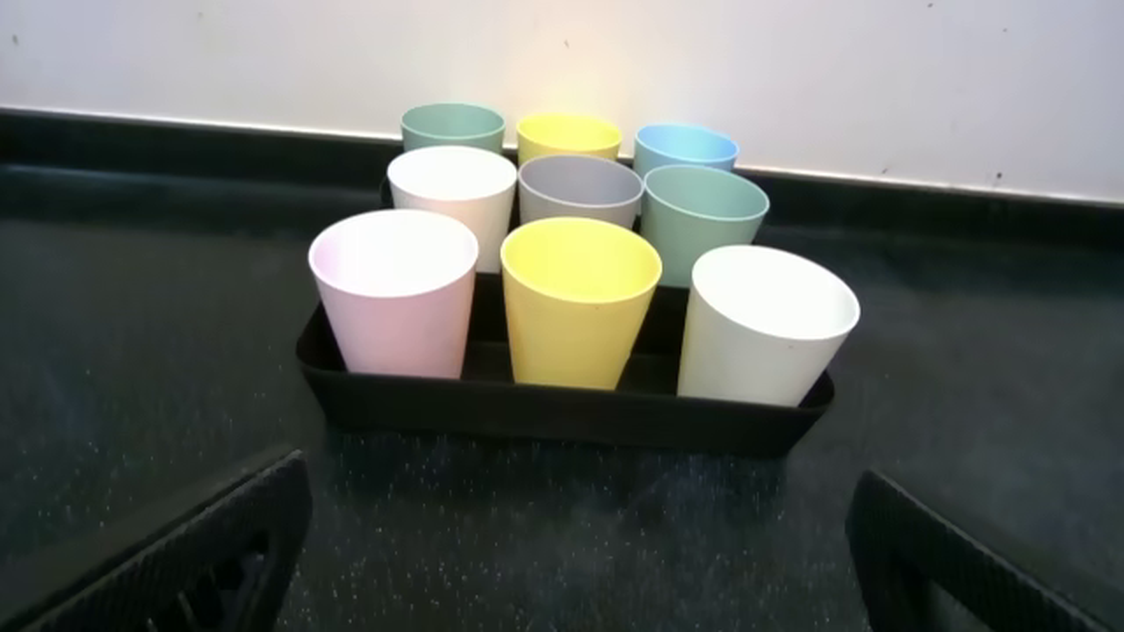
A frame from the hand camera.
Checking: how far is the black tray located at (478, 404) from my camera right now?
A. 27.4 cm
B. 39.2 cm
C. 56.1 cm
A
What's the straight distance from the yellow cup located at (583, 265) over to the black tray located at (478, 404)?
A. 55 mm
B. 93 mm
B
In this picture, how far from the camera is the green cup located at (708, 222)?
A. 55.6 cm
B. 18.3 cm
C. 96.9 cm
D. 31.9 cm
D
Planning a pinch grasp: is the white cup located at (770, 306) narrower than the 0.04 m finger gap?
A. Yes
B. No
B
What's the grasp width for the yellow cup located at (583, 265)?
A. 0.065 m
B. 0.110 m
A
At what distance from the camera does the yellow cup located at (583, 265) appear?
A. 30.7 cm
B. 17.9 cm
A
